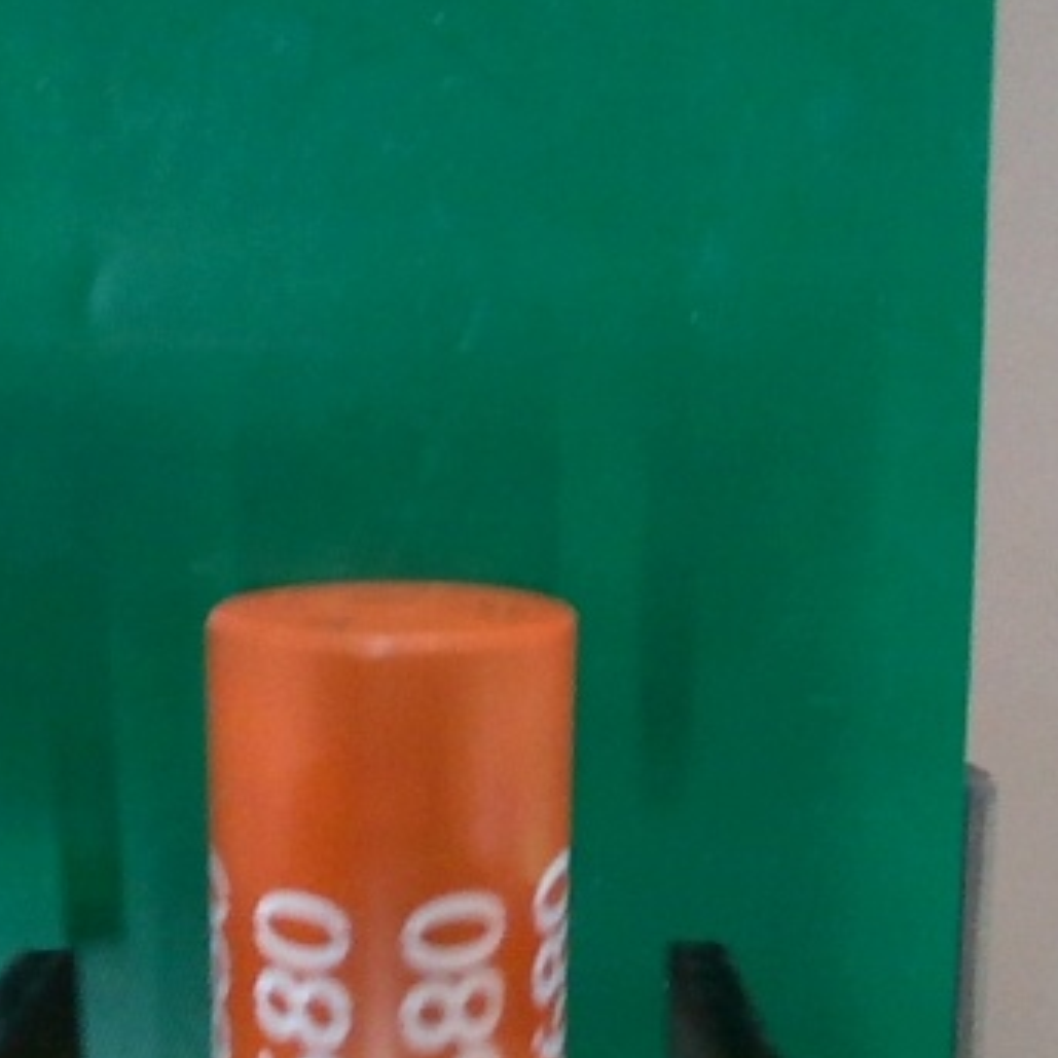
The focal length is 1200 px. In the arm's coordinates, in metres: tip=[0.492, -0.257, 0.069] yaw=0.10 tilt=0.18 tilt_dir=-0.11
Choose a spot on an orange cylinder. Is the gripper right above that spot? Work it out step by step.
Orange cylinder: at (390, 896)
Where the gripper would land: (378, 989)
Error right in the image ≈ -0.002 m
Error up in the image ≈ 0.029 m
Image right, in the arm's axes = (cos(yaw), sin(yaw)) = (cos(0.10), sin(0.10)) = (0.995, 0.100)
Image up, in the arm's axes = (-sin(yaw), cos(yaw)) = (-0.100, 0.995)
Move = error right · image right + error up · image up = -0.002 · (0.995, 0.100) + 0.029 · (-0.100, 0.995) = (-0.005, 0.029) m
Target = tip + move = (0.492, -0.257) + (-0.005, 0.029) = (0.487, -0.228) m
Distance to move = √((-0.005)² + 0.029²) = 0.029 m
Lined up (within 0.02 m)? 0.029 ≥ 0.02, so no
